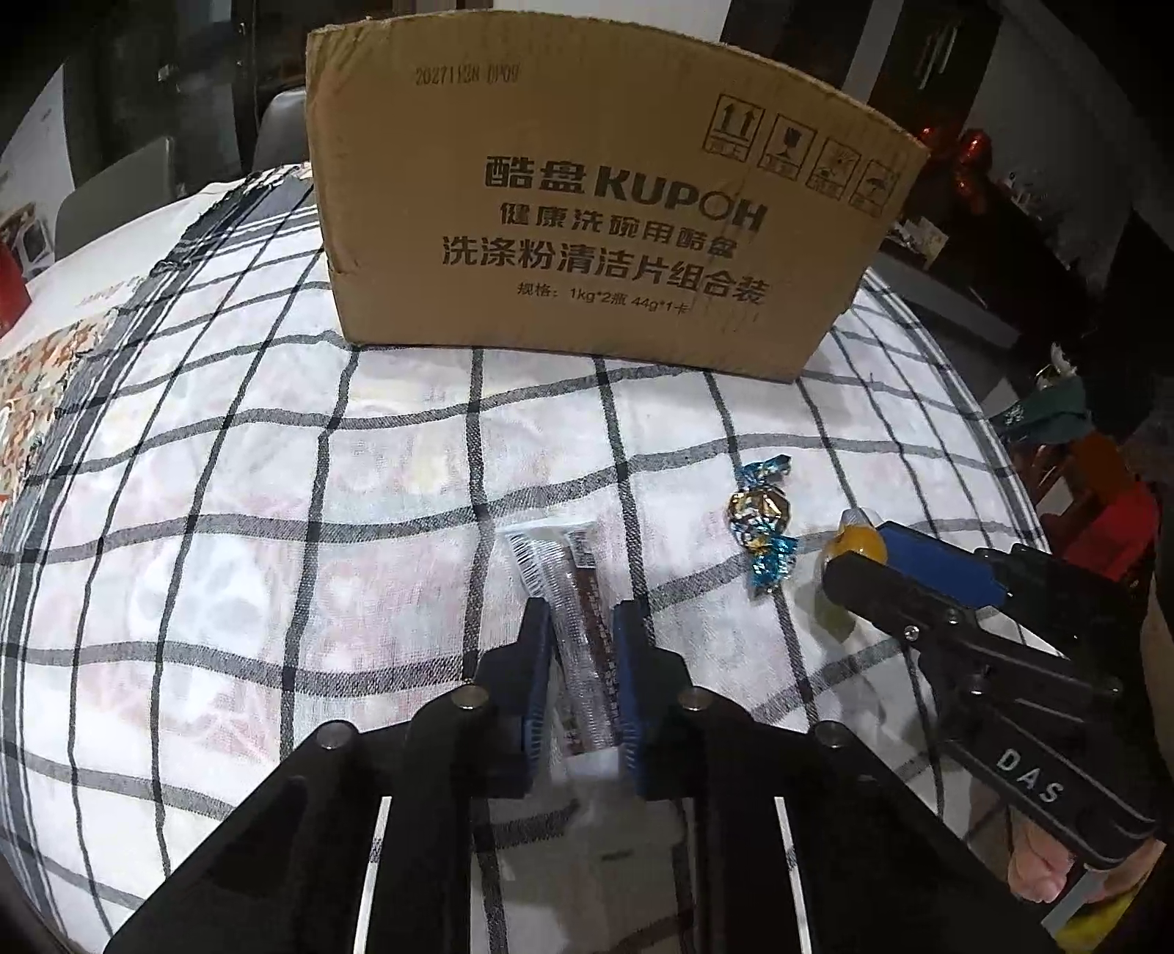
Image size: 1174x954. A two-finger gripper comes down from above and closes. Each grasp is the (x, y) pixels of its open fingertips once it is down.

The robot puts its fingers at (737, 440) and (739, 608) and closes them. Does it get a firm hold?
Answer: No

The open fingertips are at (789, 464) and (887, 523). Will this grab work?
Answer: No

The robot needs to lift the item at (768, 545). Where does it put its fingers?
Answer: [[744, 454], [779, 605]]

